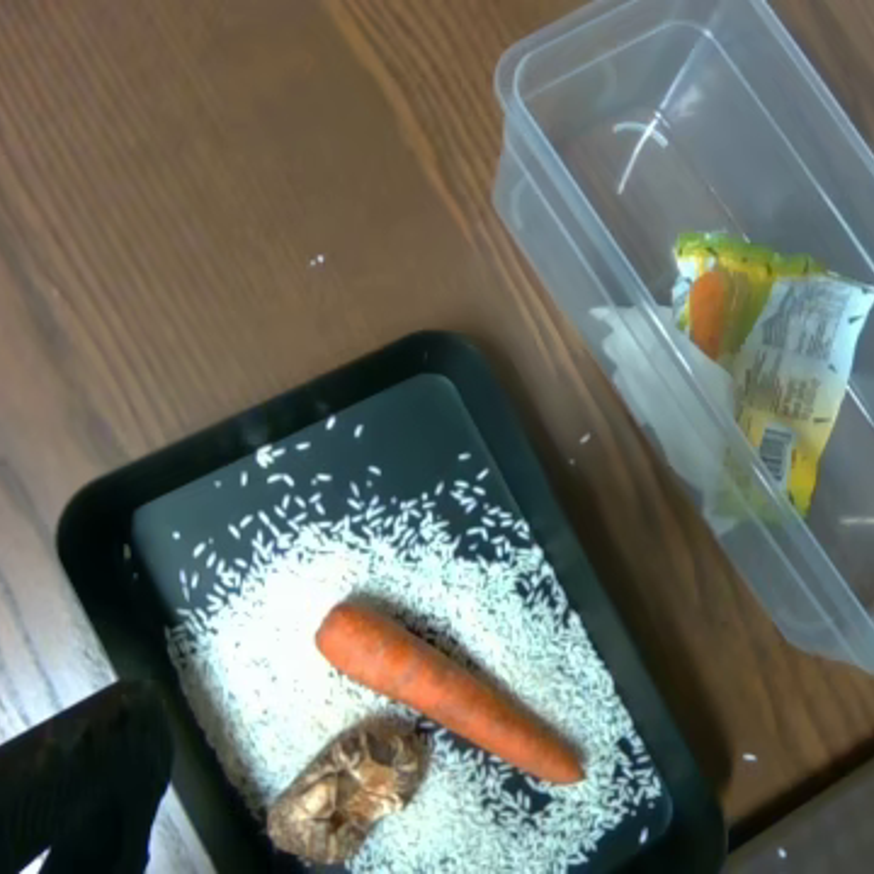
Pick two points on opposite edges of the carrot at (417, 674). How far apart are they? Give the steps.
True size ≈ 13.1 cm
Edge pixels: (324, 624), (579, 761)
Size in pixels = √((579 - 324)² + (761 - 624)²) = 289 px
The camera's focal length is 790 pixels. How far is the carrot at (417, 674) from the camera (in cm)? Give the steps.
Depth = focal length × true size / size in pixels = 790 × 13.1 / 289 = 35.8 cm
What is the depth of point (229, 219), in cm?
37.8
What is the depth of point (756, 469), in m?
0.314
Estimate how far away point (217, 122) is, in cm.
38.4
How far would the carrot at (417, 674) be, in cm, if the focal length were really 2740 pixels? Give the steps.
Depth = focal length × true size / size in pixels = 2740 × 13.1 / 289 = 124.2 cm
